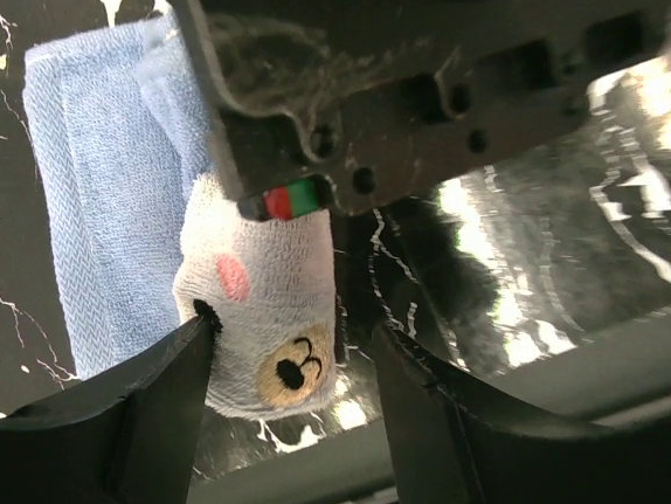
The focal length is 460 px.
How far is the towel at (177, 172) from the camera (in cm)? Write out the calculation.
True size: about 13.5 cm
Edges: (150, 20), (222, 413)
Apparent size = sqrt((222 - 150)^2 + (413 - 20)^2) = 400 px
Depth = focal length * true size / apparent size = 460 * 13.5 / 400 = 15.5 cm
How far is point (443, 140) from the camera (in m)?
0.063
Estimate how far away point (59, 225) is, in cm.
16.8
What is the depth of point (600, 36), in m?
0.069
